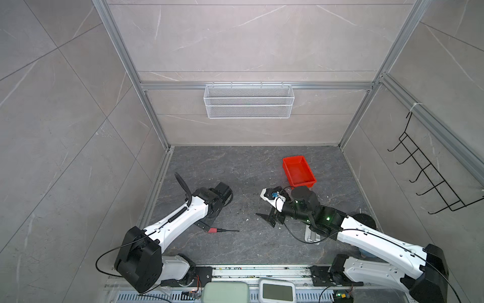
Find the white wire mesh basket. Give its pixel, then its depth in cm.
(271, 102), 91.3 cm
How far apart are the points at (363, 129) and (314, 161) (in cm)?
32.9
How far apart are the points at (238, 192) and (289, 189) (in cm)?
28.1
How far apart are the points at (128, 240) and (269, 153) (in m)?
0.905
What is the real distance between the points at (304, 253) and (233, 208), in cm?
38.6
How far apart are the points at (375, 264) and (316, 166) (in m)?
0.634
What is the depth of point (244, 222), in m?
0.899
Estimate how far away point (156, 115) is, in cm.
108.8
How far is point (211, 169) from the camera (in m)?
1.111
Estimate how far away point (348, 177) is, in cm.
107.5
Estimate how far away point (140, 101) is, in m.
0.975
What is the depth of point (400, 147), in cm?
79.5
